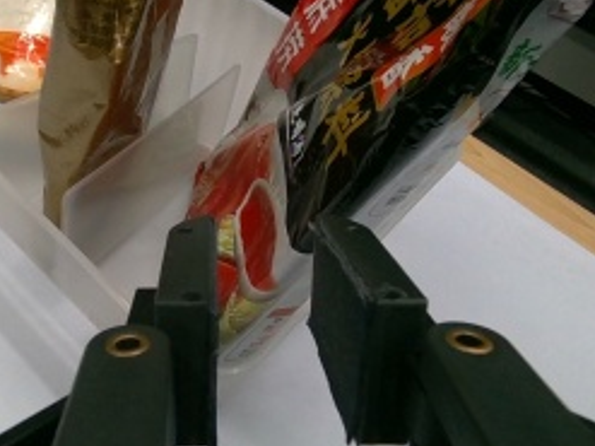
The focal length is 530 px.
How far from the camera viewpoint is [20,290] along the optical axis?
0.698 feet

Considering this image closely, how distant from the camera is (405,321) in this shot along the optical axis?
0.08 metres

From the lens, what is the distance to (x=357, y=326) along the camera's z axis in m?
0.08

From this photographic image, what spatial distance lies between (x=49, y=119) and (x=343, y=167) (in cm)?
10.6

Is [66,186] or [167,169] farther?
[167,169]

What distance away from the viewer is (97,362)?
0.202 ft

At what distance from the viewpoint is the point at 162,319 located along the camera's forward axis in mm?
72

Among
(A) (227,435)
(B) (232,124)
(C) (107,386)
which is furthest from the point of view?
(B) (232,124)

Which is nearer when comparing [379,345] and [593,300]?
[379,345]

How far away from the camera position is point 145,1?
14.3 cm

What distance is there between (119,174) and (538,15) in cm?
15.3

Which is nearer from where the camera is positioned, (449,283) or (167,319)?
(167,319)

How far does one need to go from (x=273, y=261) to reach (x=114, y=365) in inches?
3.31

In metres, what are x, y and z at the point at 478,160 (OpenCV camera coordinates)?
(0.136, -0.048, 0.427)

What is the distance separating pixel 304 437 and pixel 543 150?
1771 millimetres

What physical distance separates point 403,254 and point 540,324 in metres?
0.08

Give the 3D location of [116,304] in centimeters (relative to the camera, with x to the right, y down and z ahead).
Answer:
(-6.2, 2.8, 17.2)

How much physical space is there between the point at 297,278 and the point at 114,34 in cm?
8.5

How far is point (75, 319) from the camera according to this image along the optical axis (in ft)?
0.70

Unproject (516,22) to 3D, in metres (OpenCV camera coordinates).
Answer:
(0.037, -0.034, 0.095)

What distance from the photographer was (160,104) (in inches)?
10.86

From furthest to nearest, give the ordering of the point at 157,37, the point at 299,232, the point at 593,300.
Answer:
the point at 593,300 > the point at 157,37 > the point at 299,232

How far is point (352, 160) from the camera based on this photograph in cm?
12.3
